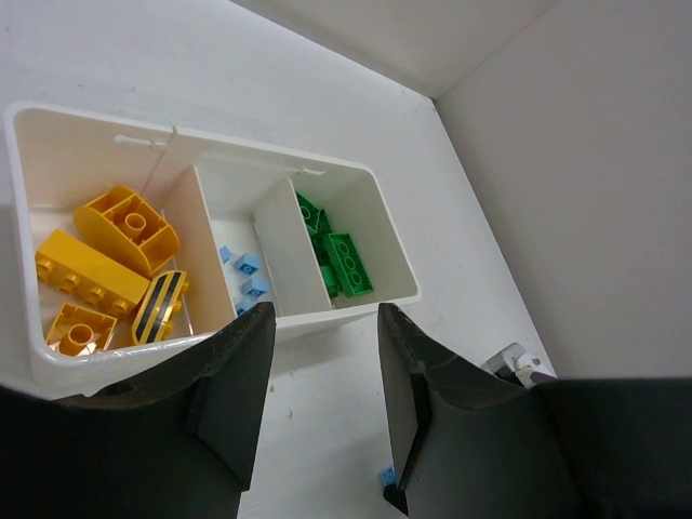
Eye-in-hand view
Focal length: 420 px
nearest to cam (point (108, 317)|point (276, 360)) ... Point (108, 317)
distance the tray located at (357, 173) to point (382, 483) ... 28.7 cm
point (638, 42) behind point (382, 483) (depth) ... 29.6 cm
